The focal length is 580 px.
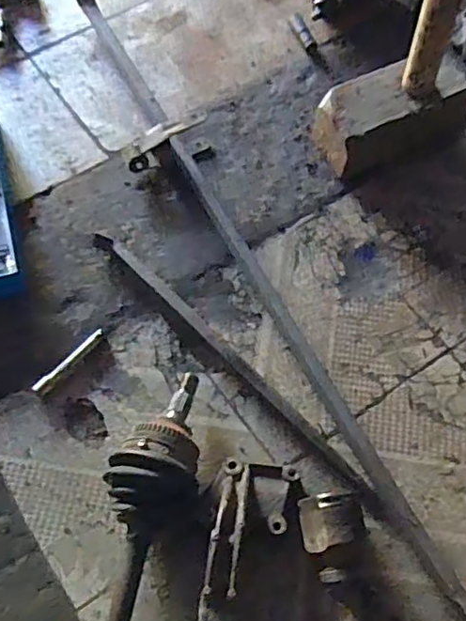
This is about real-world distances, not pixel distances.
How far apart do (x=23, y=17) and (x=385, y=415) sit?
96.5 centimetres

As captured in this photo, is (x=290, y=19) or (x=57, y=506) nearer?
(x=57, y=506)

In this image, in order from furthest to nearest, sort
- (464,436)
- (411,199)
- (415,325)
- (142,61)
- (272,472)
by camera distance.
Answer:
(142,61)
(411,199)
(415,325)
(464,436)
(272,472)

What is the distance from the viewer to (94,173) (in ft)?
3.176

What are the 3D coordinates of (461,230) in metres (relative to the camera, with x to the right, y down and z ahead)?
(0.365, -0.124, 0.939)

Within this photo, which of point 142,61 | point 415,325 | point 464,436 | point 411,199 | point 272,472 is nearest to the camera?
point 272,472

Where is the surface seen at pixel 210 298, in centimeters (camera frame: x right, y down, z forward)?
(-3.2, -1.5, 85.3)

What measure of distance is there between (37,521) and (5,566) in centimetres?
6.2

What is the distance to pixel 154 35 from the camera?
1134mm

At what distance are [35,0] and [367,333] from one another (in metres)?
0.886

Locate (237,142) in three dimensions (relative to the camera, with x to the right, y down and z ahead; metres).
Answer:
(0.008, -0.273, 0.999)

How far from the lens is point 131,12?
3.813ft

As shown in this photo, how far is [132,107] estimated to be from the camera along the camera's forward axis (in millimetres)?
1042

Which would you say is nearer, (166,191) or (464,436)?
(464,436)

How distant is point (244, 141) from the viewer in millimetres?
1004

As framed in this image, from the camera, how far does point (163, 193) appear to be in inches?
37.93

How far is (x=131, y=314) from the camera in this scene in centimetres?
84.9

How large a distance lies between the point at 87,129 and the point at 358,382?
62.1 centimetres

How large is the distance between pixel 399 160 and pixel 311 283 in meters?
0.261

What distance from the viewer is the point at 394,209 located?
36.99 inches

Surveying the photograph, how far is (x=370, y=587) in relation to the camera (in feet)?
2.102

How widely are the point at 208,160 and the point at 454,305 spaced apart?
44.9 centimetres
